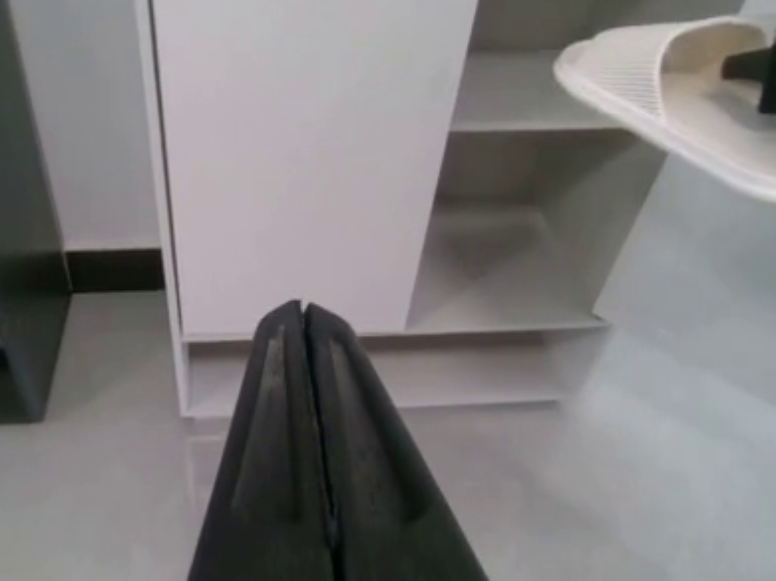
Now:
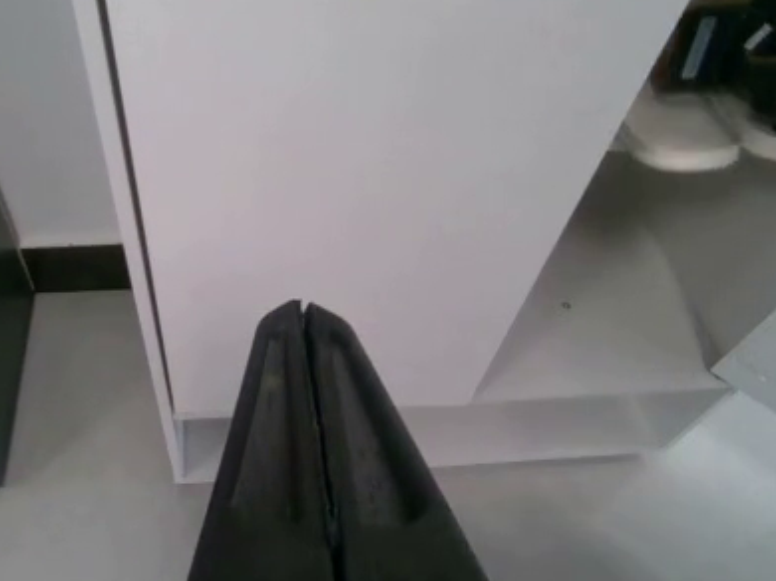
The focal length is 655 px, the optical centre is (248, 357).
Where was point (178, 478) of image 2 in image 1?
[183, 411]
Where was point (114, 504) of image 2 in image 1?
[132, 436]
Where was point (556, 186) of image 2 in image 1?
[430, 132]
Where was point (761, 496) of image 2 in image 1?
[659, 434]
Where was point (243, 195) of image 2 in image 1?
[232, 137]
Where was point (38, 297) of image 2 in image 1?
[74, 296]
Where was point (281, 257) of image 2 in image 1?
[258, 187]
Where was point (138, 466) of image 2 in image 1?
[152, 410]
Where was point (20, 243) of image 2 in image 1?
[65, 246]
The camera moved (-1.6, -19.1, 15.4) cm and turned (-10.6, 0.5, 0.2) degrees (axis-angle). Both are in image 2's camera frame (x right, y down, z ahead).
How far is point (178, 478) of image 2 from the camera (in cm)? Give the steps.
Same point in image 1: (183, 411)
Lens distortion: small
Corrected for the turn = (183, 411) rotated by (10.6, -0.5, -0.2) degrees = (177, 290)
Disparity in y = 290 − 478 = -188 px
Pixels from centre = 290 − 357 = -67 px
Depth = (focal length × move down − pixels from centre × move ahead) ÷ disparity = (655 × (-19.1) − (-67) × 15.4) ÷ (-188) = (-12510.5 − (-1031.8)) ÷ (-188) = -11478.7 ÷ (-188) = 61.1 cm
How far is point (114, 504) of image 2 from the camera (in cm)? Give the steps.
Same point in image 1: (132, 436)
Lens distortion: small
Corrected for the turn = (132, 436) rotated by (10.6, -0.5, -0.2) degrees = (127, 315)
Disparity in y = 315 − 504 = -189 px
Pixels from centre = 315 − 357 = -42 px
Depth = (focal length × move down − pixels from centre × move ahead) ÷ disparity = (655 × (-19.1) − (-42) × 15.4) ÷ (-189) = (-12510.5 − (-646.8)) ÷ (-189) = -11863.7 ÷ (-189) = 62.8 cm
